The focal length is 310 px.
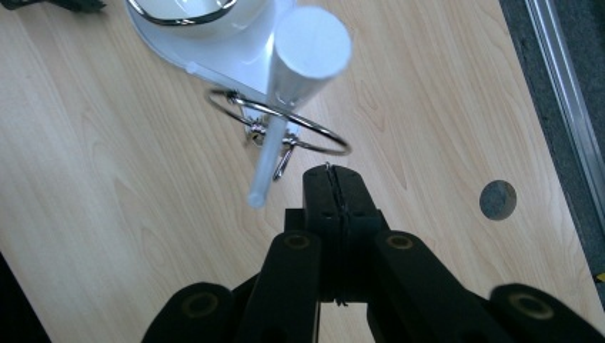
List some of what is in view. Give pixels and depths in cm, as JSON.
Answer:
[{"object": "post", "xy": [310, 49], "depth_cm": 8.0}]

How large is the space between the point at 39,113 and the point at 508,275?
1.852 ft

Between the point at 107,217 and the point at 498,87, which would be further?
the point at 498,87

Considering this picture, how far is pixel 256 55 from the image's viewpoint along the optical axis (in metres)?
0.33

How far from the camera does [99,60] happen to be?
31.1 centimetres

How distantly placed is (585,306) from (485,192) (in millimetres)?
219

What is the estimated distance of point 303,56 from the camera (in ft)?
0.26

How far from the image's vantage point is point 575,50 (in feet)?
3.55

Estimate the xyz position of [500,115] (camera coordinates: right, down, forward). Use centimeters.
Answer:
(24.1, -6.8, 37.4)

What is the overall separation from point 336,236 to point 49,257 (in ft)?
1.19

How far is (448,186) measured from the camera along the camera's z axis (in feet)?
1.22

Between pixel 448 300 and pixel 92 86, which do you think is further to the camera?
pixel 92 86

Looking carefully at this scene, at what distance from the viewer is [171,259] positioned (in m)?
0.33

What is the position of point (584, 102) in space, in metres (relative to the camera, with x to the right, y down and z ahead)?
(1.007, -0.246, 1.099)

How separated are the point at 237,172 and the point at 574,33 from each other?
4.425 feet

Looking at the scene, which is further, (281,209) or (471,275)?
(471,275)

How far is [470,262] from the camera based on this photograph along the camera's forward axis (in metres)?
0.38

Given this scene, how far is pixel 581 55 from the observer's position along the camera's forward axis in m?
1.08
